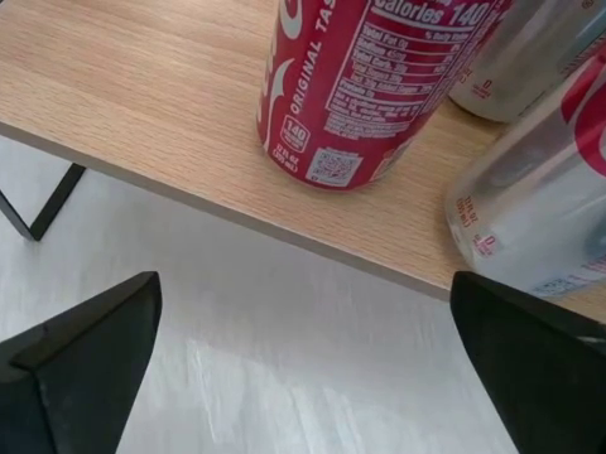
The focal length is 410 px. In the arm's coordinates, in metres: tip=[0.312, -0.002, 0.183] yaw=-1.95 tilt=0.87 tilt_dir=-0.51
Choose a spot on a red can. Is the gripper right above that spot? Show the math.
Red can: pixel (369, 56)
Going straight down, the gripper lands at: (245, 389)
Offset right in the image: about 0.013 m
Offset up in the image: about 0.061 m
Image right, in the arm's axes = (cos(yaw), sin(yaw)) = (cos(-1.95), sin(-1.95)) = (-0.370, -0.929)
Image up, in the arm's axes = (-sin(yaw), cos(yaw)) = (0.929, -0.370)
Move = offset right * image right + offset up * image up = 0.013 * (-0.370, -0.929) + 0.061 * (0.929, -0.370) = (0.052, -0.035) m
New position = tip + move = (0.312, -0.002) + (0.052, -0.035) = (0.364, -0.037) m
Length of the move = sqrt(0.052^2 + (-0.035)^2) = 0.063 m
Lined up (within 0.02 m)? 0.063 >= 0.02, so no
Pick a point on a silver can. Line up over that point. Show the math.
Silver can: pixel (563, 201)
Going straight down, the gripper lands at: (245, 389)
Offset right in the image: about 0.079 m
Offset up in the image: about 0.031 m
Image right, in the arm's axes = (cos(yaw), sin(yaw)) = (cos(-1.95), sin(-1.95)) = (-0.370, -0.929)
Image up, in the arm's axes = (-sin(yaw), cos(yaw)) = (0.929, -0.370)
Move = offset right * image right + offset up * image up = 0.079 * (-0.370, -0.929) + 0.031 * (0.929, -0.370) = (0.000, -0.085) m
New position = tip + move = (0.312, -0.002) + (0.000, -0.085) = (0.312, -0.087) m
Length of the move = sqrt(0.000^2 + (-0.085)^2) = 0.085 m
Lined up already (within 0.02 m)? 0.085 >= 0.02, so no
